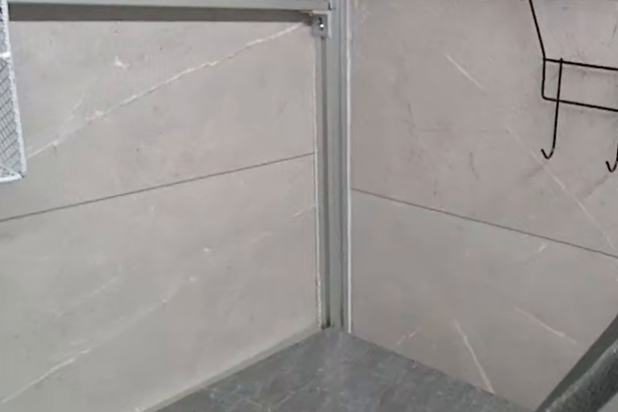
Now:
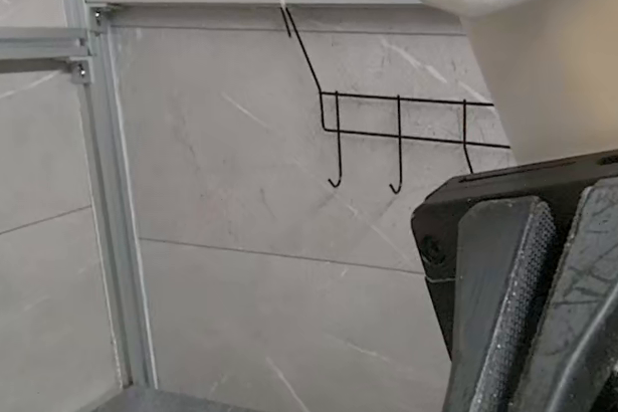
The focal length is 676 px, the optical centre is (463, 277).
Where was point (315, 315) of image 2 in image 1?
[507, 286]
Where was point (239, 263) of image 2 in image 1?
[440, 225]
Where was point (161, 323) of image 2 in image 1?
[360, 272]
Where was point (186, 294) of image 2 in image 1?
[386, 248]
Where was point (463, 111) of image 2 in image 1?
out of view
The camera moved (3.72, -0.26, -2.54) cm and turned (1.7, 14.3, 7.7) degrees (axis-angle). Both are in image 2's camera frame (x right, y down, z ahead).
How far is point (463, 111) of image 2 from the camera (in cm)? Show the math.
Match in image 1: out of view, so can't triangulate
Depth ≈ 72.6 cm
